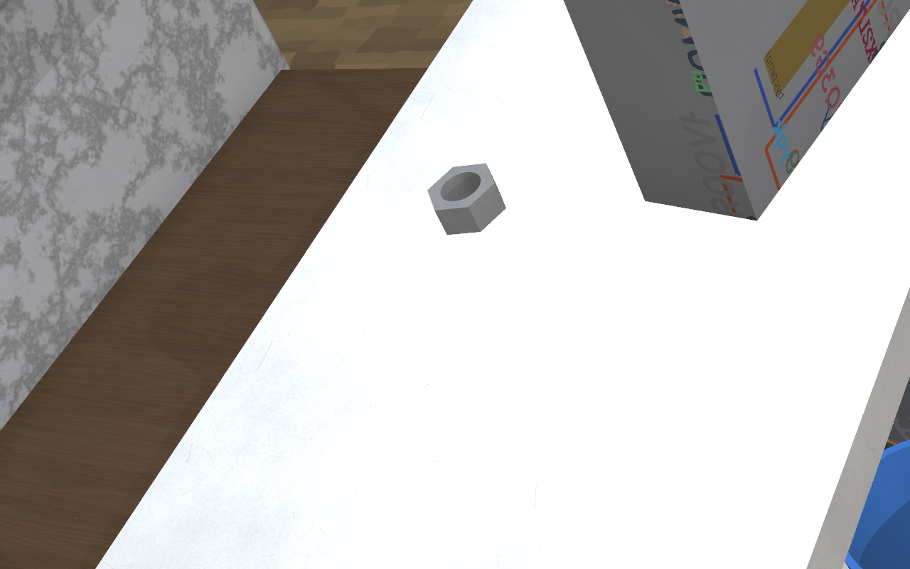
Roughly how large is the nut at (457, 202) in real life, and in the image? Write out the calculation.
Actual span ~ 1.9 cm
Opposite edges: (436, 213), (496, 185)
Span in pixels = sqrt((496 - 436)**2 + (213 - 185)**2) = 66 px
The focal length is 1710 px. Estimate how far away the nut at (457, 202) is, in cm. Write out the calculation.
Distance = focal length * actual span / span in pixels = 1710 * 1.9 / 66 = 49.2 cm
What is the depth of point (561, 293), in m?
0.466
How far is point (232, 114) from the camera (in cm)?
173.9
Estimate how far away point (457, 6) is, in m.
3.554
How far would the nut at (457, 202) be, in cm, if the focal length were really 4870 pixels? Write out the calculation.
Distance = focal length * actual span / span in pixels = 4870 * 1.9 / 66 = 140.2 cm
